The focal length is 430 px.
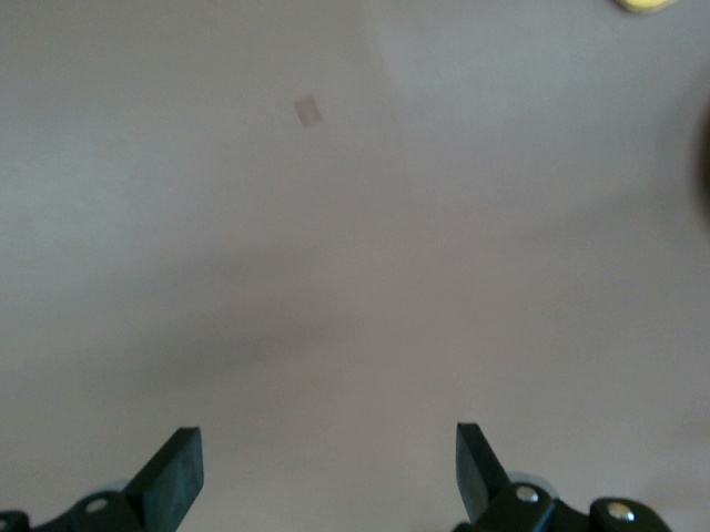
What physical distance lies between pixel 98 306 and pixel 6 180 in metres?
0.18

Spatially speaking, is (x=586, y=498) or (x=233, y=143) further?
(x=586, y=498)

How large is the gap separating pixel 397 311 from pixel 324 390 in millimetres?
146

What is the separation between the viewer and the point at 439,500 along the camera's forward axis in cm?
62.3

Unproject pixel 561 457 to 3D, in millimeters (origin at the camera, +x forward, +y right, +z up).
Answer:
(610, 291, -267)

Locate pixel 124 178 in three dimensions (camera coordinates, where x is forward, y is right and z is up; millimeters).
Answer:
(502, -275, 108)

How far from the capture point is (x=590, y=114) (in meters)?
0.50

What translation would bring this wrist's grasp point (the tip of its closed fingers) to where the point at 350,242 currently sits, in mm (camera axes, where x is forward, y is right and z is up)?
(361, 0, 97)

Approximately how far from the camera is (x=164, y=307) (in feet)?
1.78

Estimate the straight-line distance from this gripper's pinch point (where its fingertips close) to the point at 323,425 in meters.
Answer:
0.45

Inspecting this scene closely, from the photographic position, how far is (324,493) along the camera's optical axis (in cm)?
61.6

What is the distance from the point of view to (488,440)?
60.1cm

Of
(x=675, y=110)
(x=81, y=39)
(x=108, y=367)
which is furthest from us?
(x=108, y=367)

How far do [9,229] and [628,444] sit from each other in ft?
2.83

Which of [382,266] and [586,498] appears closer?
[382,266]

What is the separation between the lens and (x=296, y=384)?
571 millimetres

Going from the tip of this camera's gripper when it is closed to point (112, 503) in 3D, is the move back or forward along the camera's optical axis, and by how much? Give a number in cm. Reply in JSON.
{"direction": "back", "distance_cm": 5.6}

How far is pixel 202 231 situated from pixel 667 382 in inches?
25.53

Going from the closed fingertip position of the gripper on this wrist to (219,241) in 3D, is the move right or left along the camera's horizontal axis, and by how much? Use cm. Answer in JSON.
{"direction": "left", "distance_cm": 15.9}

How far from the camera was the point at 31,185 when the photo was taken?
1.643ft

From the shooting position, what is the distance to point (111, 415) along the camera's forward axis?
1.892 ft

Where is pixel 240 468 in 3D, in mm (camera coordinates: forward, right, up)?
(602, -167, -278)

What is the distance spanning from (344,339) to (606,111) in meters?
0.42

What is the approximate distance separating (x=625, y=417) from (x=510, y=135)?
1.390 ft

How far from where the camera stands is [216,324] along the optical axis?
0.55 meters

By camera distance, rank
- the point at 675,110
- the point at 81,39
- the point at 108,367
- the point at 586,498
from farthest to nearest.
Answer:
1. the point at 586,498
2. the point at 108,367
3. the point at 675,110
4. the point at 81,39
